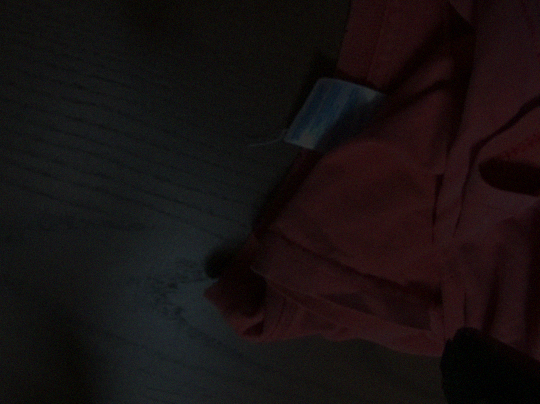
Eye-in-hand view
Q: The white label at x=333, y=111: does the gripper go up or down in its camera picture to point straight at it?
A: Up.
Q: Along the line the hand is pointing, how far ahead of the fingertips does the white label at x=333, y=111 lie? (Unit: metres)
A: 0.123 metres.
